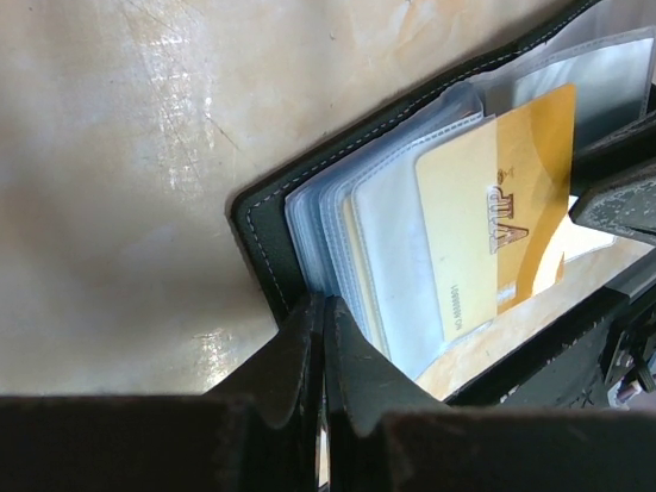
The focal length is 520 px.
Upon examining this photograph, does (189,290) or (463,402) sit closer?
(189,290)

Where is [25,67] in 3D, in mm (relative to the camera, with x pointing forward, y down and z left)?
(85, -30, 51)

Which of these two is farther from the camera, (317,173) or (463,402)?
(463,402)

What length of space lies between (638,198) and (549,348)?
0.593 ft

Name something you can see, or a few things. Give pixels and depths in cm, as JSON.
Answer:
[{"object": "gold credit card", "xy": [510, 194], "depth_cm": 16.2}]

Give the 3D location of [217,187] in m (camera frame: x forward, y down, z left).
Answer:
(0.118, -0.013, 0.026)

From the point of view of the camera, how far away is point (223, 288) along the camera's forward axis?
131 mm

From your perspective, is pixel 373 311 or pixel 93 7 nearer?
pixel 93 7

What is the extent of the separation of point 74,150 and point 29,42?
0.065 feet

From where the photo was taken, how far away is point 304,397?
77 millimetres

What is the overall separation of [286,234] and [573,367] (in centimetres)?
28.8

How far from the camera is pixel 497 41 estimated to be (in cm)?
16.0

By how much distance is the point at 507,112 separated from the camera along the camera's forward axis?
0.15 meters

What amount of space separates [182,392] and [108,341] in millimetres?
29

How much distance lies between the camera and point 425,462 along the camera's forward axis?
3.1 cm

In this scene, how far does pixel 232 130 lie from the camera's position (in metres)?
0.11

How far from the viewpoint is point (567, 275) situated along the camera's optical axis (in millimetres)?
277

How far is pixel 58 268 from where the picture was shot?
0.10 meters
